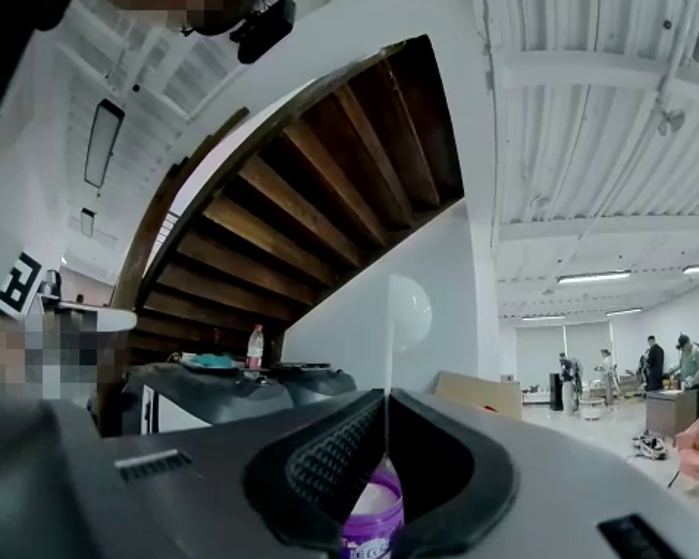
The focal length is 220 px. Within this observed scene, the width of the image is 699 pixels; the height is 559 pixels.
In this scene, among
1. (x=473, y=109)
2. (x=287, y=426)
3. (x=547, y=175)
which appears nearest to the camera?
(x=287, y=426)

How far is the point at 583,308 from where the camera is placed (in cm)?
281.8

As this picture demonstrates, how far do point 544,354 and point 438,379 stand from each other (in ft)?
14.36

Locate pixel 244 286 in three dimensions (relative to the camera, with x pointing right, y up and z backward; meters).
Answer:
(-0.803, -0.054, -1.666)

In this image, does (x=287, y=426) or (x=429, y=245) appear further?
(x=429, y=245)

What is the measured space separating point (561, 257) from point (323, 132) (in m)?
3.25

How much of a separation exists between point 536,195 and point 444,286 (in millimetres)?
1240

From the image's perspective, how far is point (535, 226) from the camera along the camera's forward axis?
1784 millimetres

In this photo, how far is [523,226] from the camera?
1849 mm

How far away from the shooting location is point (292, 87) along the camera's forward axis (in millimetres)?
890

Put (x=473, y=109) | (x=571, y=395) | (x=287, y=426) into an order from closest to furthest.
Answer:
(x=287, y=426) < (x=473, y=109) < (x=571, y=395)

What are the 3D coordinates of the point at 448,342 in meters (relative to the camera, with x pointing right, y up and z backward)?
(0.679, -0.444, -1.407)

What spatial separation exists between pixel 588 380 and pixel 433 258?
4774mm

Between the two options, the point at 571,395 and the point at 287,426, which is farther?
the point at 571,395

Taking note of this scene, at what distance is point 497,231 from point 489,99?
126.8 cm

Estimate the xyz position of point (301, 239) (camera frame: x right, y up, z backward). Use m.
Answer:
(-0.325, 0.267, -1.505)

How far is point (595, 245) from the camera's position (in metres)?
1.76

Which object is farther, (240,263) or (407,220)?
(407,220)

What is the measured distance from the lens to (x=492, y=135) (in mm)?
936

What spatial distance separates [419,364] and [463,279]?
2.305ft

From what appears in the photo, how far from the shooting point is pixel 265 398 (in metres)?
0.71

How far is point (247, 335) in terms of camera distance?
2023 mm

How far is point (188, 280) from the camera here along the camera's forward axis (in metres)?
1.31
